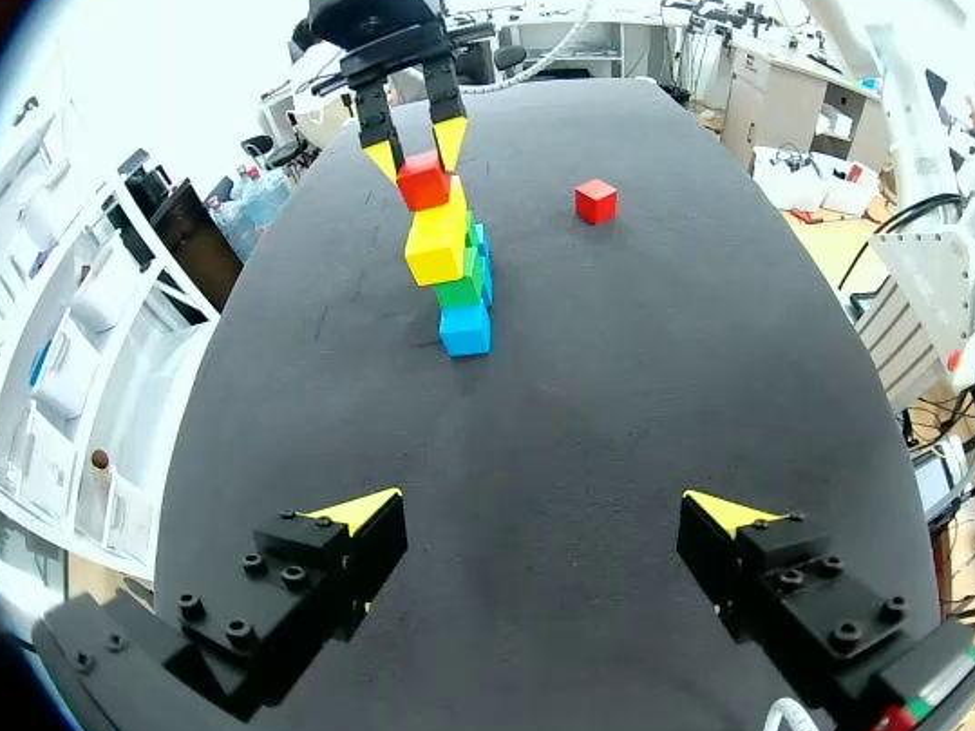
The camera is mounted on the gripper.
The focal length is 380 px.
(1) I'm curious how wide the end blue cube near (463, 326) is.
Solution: 3.5 cm.
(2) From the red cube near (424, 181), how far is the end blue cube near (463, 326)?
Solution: 10.5 cm.
